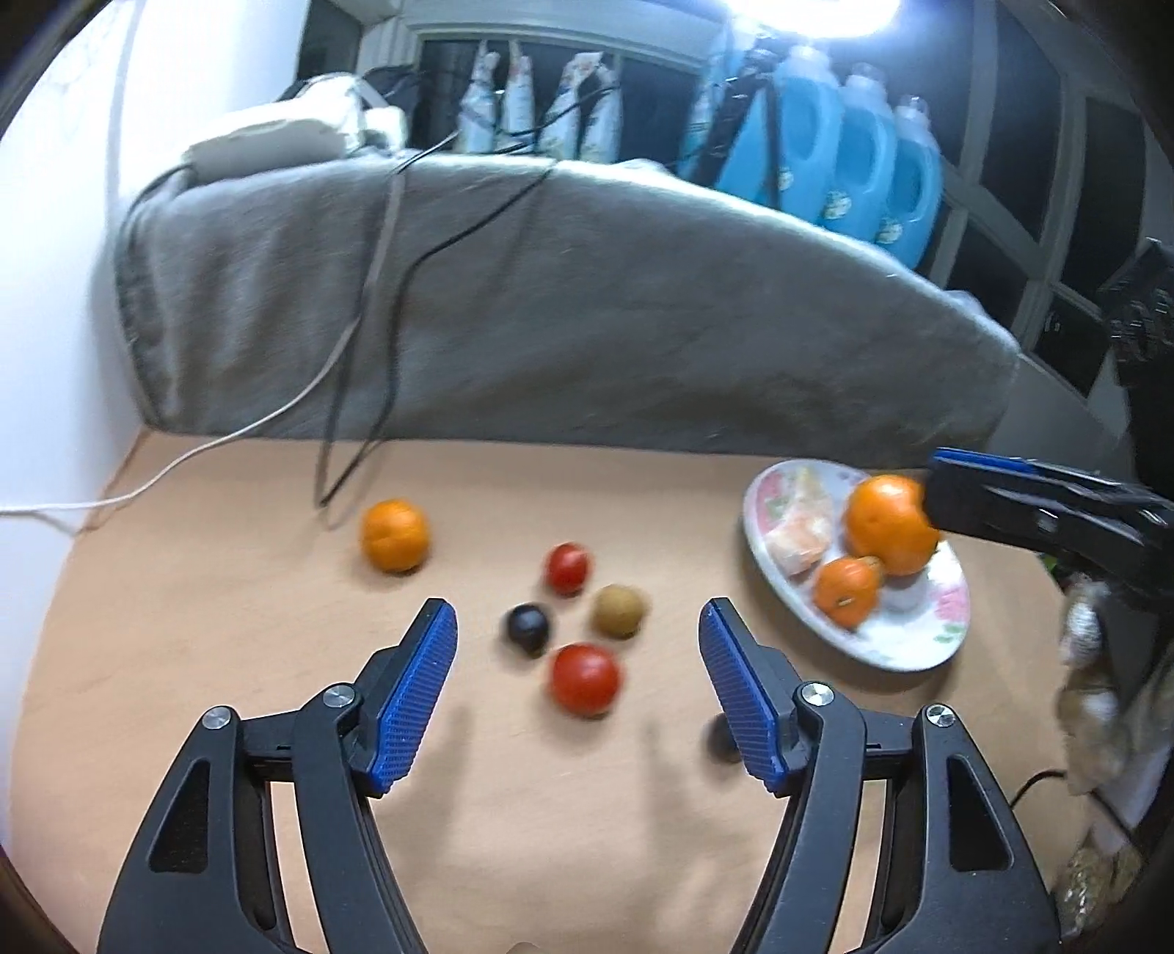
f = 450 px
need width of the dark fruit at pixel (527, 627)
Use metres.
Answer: Maybe 0.023 metres.
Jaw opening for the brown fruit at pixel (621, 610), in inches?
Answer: That'd be about 1.0 inches.
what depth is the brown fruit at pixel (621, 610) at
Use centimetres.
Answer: 20.2 centimetres from the camera.
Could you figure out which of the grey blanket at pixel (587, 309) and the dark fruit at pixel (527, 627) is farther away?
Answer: The grey blanket lies farther out.
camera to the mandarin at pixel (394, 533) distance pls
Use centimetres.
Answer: I'd estimate 20.7 centimetres.
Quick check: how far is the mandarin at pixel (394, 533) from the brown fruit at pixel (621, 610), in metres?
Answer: Approximately 0.114 metres.
